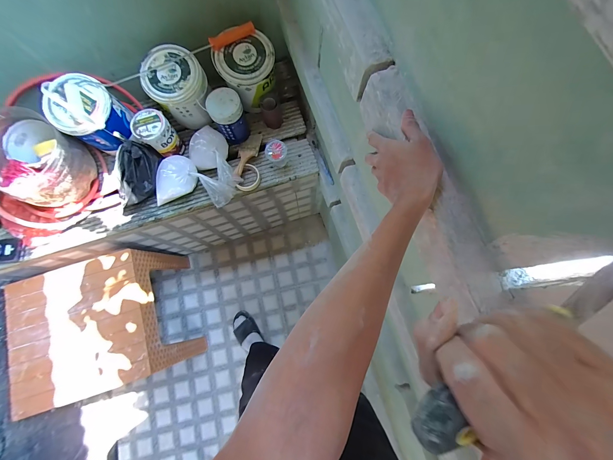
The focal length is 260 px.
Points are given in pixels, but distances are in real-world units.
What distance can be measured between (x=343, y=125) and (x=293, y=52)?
0.313 meters

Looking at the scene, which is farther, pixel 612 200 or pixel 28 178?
pixel 28 178

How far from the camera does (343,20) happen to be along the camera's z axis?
403mm

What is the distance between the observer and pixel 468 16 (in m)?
0.253

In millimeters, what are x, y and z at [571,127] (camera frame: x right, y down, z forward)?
(201, -78, 197)

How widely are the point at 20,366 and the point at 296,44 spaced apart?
1.319 meters

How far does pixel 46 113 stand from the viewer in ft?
2.430

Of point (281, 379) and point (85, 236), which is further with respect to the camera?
point (85, 236)

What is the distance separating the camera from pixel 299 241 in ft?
4.789

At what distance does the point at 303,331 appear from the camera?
219 mm

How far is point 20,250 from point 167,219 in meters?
0.466

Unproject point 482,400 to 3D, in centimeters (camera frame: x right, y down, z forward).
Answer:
(7.9, 7.6, 11.6)

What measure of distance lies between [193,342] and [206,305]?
0.605 ft

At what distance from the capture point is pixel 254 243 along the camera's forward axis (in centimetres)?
145.8

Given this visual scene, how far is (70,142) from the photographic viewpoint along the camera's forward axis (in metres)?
0.803

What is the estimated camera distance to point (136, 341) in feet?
2.881

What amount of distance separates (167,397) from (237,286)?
0.589 metres

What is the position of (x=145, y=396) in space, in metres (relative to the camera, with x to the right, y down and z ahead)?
(-0.752, 0.781, 1.216)

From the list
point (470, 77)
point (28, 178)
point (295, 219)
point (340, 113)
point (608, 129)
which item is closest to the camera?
point (608, 129)

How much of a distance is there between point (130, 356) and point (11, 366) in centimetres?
34.5

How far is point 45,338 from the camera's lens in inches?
34.36

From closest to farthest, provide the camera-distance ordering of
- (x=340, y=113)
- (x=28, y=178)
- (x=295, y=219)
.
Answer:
1. (x=340, y=113)
2. (x=28, y=178)
3. (x=295, y=219)

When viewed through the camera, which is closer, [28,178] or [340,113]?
[340,113]
